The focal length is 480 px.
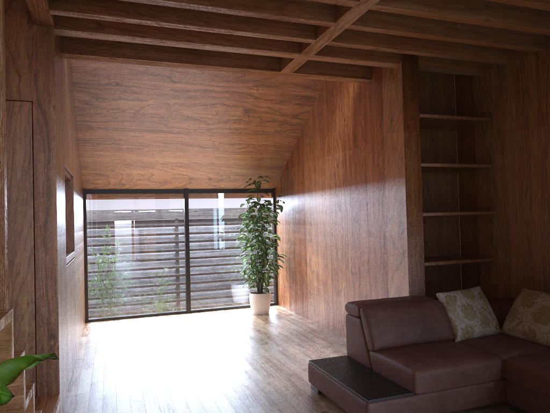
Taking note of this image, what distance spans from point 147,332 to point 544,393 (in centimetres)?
374

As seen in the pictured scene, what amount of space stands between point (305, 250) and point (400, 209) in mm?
1959

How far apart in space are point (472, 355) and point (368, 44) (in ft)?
6.84

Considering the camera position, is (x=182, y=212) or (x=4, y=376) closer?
(x=4, y=376)

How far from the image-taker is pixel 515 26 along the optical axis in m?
2.94

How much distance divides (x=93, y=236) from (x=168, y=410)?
10.7 feet

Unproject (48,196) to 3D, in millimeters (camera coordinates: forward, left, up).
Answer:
(2737, 1346, 76)

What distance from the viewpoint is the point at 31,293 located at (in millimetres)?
2693

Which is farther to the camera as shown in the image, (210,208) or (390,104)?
(210,208)

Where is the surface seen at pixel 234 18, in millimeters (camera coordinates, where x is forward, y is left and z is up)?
(2904, 295, 1165)

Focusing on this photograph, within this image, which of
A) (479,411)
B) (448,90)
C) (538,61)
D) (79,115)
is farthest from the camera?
(79,115)

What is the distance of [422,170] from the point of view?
3.93 meters

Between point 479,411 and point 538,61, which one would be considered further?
point 538,61

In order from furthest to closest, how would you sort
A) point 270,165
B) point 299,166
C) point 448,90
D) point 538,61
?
point 270,165, point 299,166, point 448,90, point 538,61

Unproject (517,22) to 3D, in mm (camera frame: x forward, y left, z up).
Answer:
(2942, -1450, 1154)

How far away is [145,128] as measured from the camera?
495 cm

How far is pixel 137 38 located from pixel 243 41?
68 cm

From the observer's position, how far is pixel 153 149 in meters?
5.24

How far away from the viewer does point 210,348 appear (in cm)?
427

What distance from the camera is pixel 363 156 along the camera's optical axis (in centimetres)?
416

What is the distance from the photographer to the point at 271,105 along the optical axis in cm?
503

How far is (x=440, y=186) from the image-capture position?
4.19 metres

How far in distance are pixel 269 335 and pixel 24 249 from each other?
2.61 m
